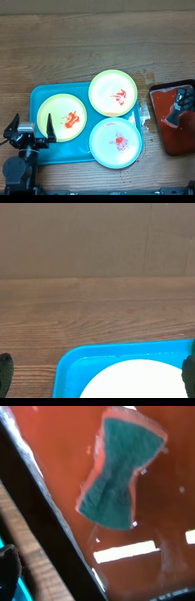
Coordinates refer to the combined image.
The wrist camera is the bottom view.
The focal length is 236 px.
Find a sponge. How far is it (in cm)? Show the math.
Position in the image: (116, 473)
Endpoints: (102, 526), (140, 412)
Size in the image = sqrt((140 - 102)^2 + (526 - 412)^2) = 120 px
Physical size ≈ 9.9 cm
Depth = focal length * physical size / size in the image = 236 * 9.9 / 120 = 19.5 cm
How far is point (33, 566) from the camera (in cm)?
24.9
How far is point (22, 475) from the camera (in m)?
0.204
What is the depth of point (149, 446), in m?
0.178
